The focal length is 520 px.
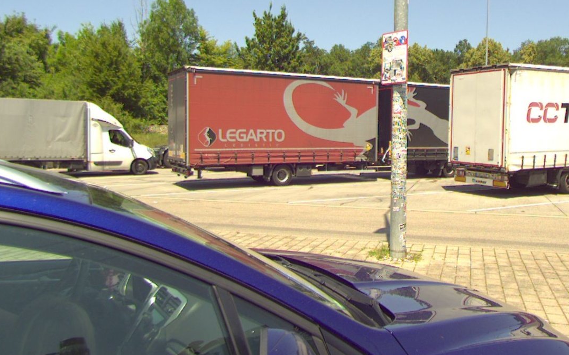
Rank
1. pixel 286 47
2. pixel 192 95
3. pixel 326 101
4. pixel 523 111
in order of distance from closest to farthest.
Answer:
1. pixel 523 111
2. pixel 192 95
3. pixel 326 101
4. pixel 286 47

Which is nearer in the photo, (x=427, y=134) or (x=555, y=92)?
(x=555, y=92)

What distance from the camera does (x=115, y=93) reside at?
3791 centimetres

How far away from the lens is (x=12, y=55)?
39.0m

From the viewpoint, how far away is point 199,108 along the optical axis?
17.7 metres

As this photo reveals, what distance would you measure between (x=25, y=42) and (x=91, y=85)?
11570 mm

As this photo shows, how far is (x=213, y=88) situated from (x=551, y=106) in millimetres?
11179

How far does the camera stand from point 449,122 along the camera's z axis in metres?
17.3

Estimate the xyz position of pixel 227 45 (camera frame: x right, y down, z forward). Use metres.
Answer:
(-4.83, -11.06, 45.43)

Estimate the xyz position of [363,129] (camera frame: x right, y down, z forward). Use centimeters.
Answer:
(319, -185, 2061)

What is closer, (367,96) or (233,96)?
(233,96)

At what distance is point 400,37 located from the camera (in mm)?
6261

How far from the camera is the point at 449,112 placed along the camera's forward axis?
17.2 m

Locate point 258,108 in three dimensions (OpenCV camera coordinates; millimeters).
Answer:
(-885, -2397, 18665)

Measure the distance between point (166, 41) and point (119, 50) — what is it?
3843 mm

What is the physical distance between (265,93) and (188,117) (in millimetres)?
2891

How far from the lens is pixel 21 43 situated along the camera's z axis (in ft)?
135

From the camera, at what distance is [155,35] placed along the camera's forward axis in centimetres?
4164

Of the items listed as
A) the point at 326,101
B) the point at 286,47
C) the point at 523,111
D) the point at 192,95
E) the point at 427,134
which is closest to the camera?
the point at 523,111

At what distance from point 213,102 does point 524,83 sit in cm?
1013

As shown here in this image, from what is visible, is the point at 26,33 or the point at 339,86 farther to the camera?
the point at 26,33

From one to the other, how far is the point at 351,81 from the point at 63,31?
34.6 m

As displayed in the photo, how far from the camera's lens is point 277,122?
750 inches
